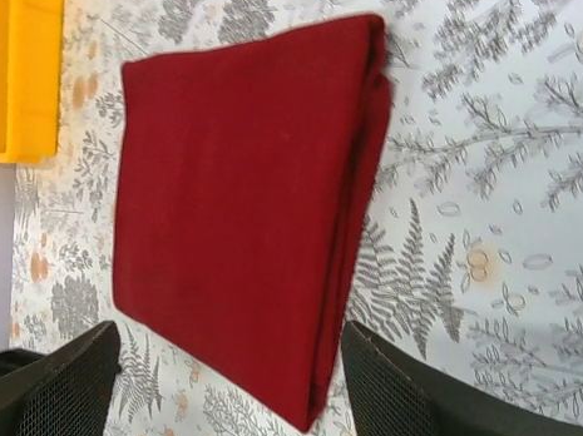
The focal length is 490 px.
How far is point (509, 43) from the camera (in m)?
0.207
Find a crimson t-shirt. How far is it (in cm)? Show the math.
Position in the image: (233, 176)
Edges: (241, 388), (259, 40)
Size in the image = √((259 − 241)² + (388 − 40)²) = 348 px
True size ≈ 22.0 cm
Distance from the camera = focal length × true size ÷ size in the image = 490 × 22.0 ÷ 348 = 31.0 cm
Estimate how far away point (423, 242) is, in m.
0.240
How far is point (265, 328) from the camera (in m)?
0.302
